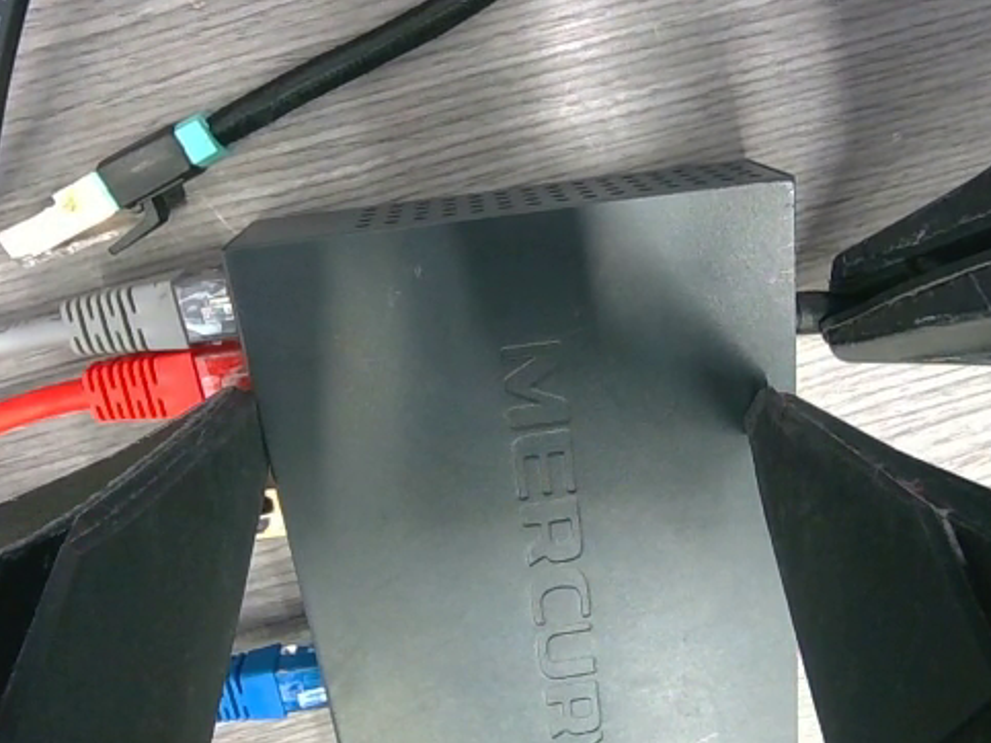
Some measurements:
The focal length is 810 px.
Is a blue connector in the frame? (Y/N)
Y
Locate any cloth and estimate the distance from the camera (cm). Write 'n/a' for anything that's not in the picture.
n/a
